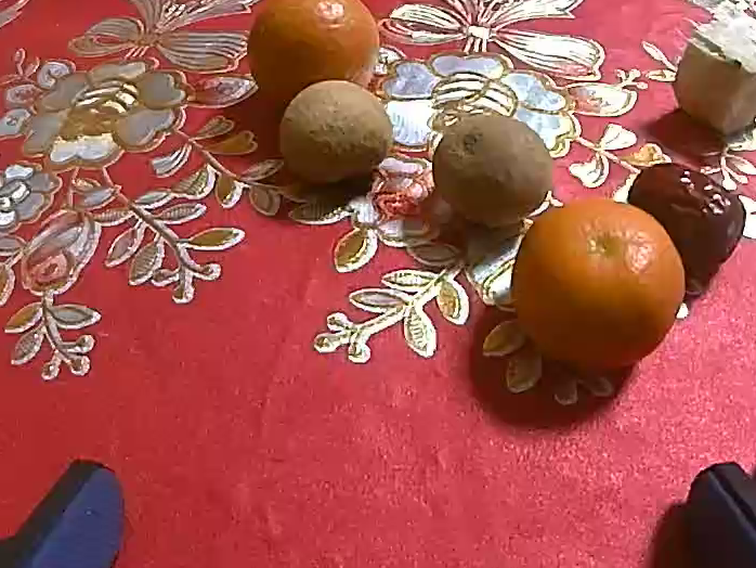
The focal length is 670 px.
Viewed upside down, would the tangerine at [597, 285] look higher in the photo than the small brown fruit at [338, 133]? yes
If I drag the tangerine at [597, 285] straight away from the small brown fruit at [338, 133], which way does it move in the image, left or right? right
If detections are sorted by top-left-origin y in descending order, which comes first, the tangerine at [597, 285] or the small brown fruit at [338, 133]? the tangerine
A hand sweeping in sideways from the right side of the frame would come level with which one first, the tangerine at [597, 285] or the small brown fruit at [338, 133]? the tangerine
